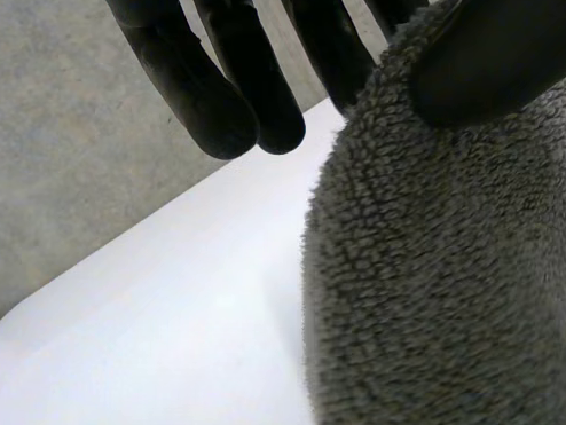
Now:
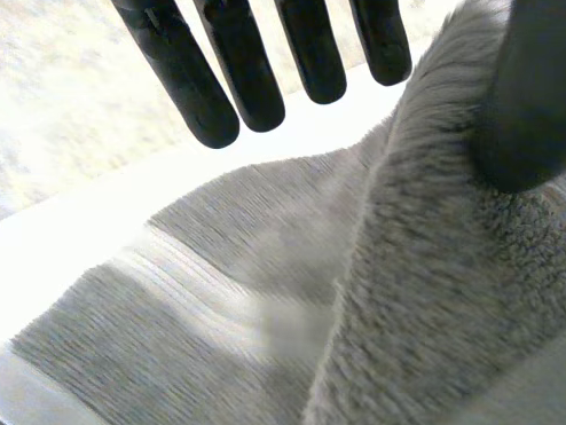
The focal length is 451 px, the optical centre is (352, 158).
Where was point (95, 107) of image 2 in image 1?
[100, 161]
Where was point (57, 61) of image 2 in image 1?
[50, 121]
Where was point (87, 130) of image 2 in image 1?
[96, 187]
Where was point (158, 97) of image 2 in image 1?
[166, 139]
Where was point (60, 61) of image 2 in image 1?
[53, 120]
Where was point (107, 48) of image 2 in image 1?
[102, 97]
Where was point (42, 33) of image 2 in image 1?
[28, 94]
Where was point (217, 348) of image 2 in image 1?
out of view
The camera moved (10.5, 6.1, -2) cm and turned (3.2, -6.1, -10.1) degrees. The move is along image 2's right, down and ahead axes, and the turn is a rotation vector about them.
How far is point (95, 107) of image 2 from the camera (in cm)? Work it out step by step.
Match in image 1: (100, 161)
Lens distortion: small
Without the rotation = (100, 161) rotated by (-3.2, 6.1, 10.1) degrees = (161, 147)
Shift in x = 161 - 95 = 66 px
Pixels from centre = 161 - 352 = -191 px
Depth = (focal length * move right - pixels from centre * move ahead) / shift = (451 * 10.5 - (-191) * (-2)) / 66 = (4735.5 - 382) / 66 = 4353.5 / 66 = 66.0 cm
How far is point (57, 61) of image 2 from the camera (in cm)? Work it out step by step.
Match in image 1: (50, 121)
Lens distortion: small
Without the rotation = (50, 121) rotated by (-3.2, 6.1, 10.1) degrees = (124, 103)
Shift in x = 124 - 57 = 67 px
Pixels from centre = 124 - 352 = -228 px
Depth = (focal length * move right - pixels from centre * move ahead) / shift = (451 * 10.5 - (-228) * (-2)) / 67 = (4735.5 - 456) / 67 = 4279.5 / 67 = 63.9 cm
